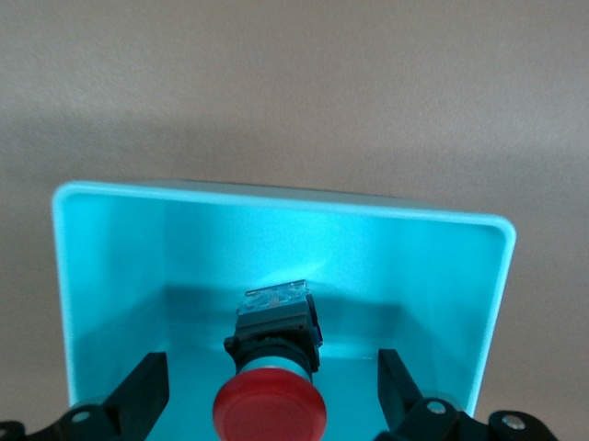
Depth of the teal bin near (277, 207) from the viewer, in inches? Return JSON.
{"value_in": 5}
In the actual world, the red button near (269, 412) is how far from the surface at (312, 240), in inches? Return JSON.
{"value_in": 4}
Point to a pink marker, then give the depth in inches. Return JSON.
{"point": null, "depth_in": null}
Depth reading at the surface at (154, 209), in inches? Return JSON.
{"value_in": 7}
